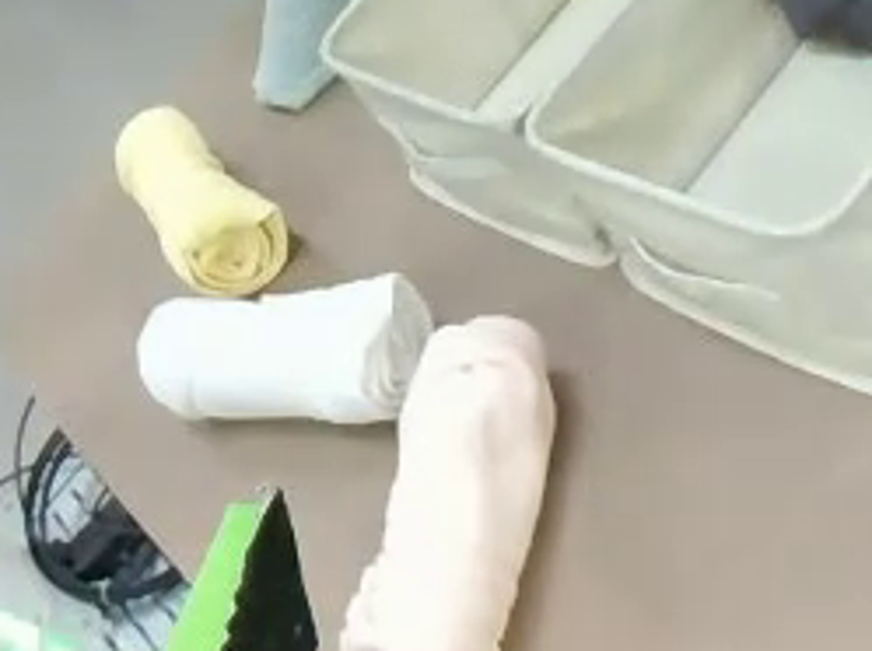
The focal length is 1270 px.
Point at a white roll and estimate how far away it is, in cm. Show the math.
Position in the image: (330, 351)
Endpoints: (280, 294), (294, 416)
Size in pixels = sqrt((294 - 280)^2 + (416 - 294)^2) = 123 px
True size ≈ 8.1 cm
Distance = focal length * true size / size in pixels = 1270 * 8.1 / 123 = 83.6 cm
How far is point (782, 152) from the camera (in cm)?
79.9
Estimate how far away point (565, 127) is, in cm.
72.3
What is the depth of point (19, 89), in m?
3.442
